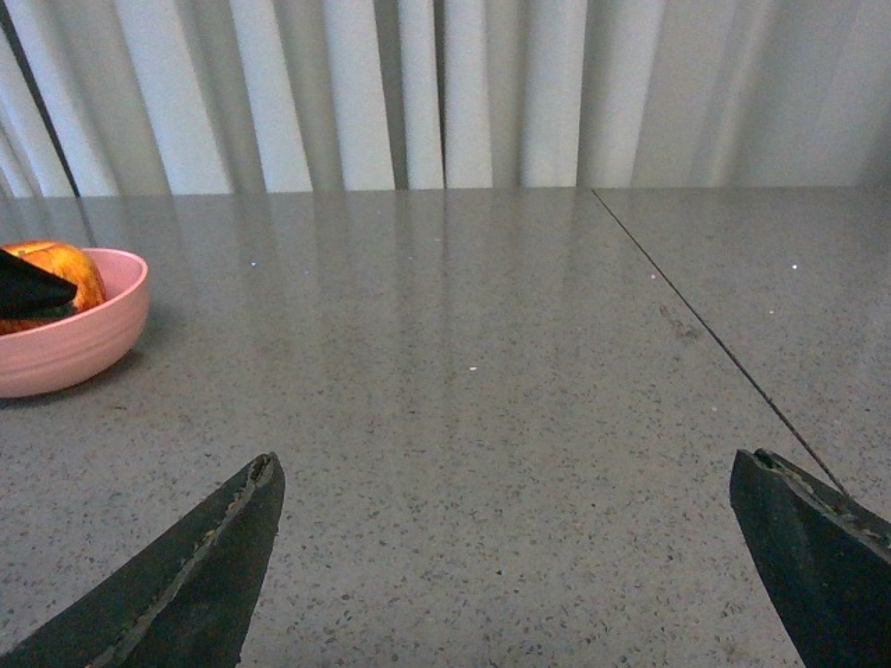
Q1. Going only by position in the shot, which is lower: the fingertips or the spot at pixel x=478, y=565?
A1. the spot at pixel x=478, y=565

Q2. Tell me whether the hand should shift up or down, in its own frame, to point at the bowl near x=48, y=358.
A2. down

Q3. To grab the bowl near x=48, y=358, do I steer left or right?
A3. left

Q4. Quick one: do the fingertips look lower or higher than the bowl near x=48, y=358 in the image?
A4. lower

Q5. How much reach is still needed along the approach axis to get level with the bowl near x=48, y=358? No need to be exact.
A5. 17 cm

